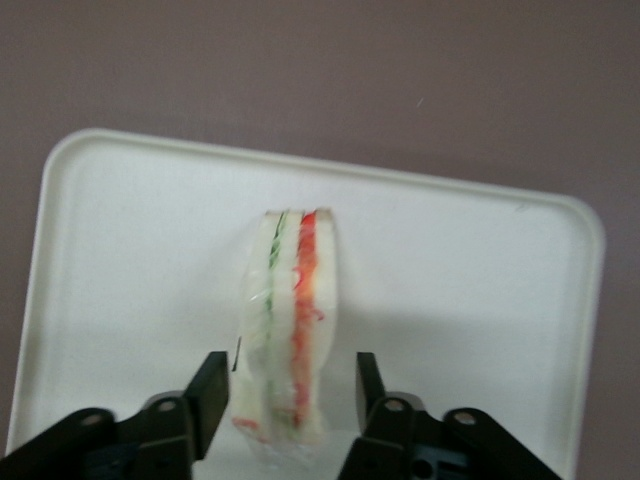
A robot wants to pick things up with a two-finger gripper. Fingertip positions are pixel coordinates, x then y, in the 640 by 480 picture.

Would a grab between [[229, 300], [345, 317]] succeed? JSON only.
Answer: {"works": true}

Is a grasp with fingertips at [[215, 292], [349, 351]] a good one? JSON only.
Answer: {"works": true}

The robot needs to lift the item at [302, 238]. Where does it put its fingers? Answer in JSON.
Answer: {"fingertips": [[225, 322], [350, 331]]}

